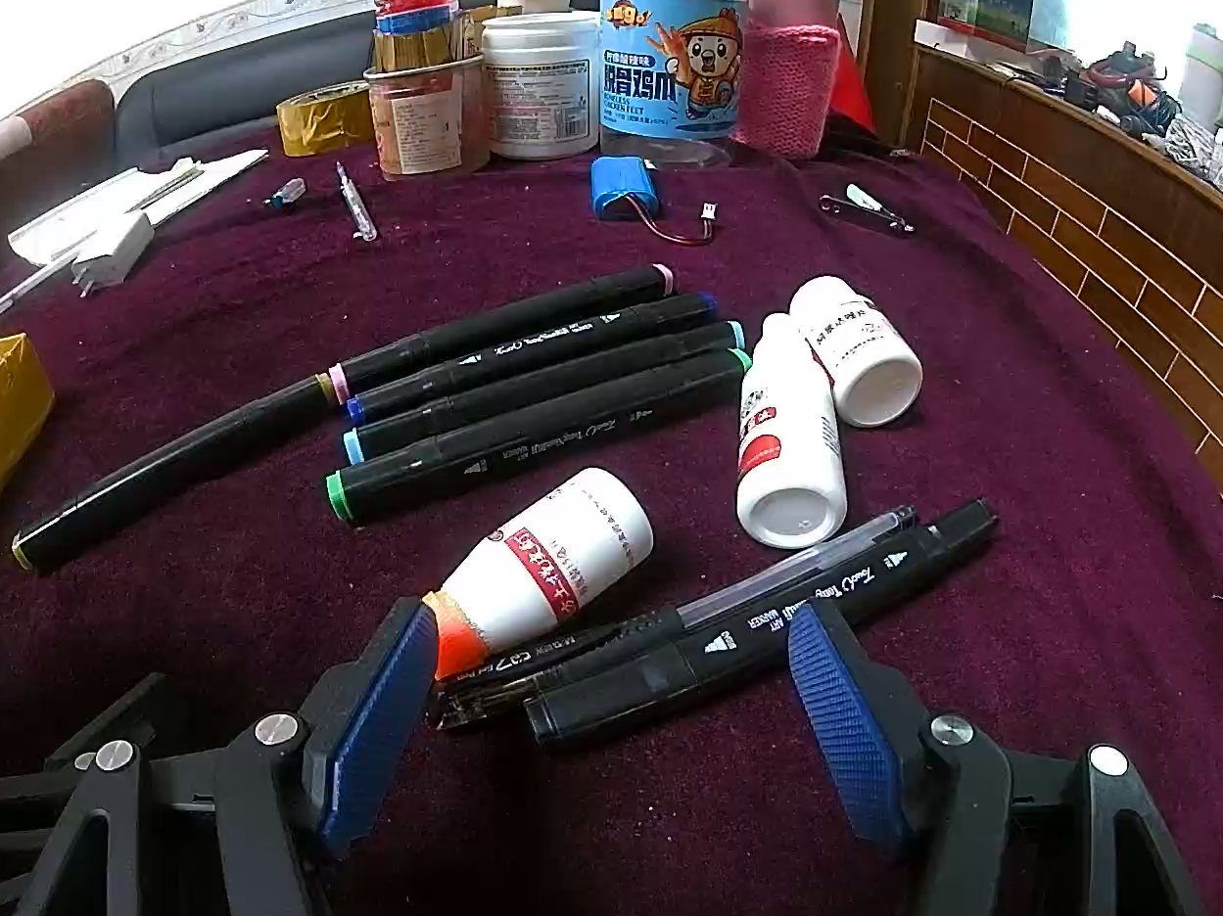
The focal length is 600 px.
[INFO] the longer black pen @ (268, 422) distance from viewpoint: 7.4 in
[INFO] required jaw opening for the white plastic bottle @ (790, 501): 1.0 in
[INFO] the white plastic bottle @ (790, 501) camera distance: 5.8 in
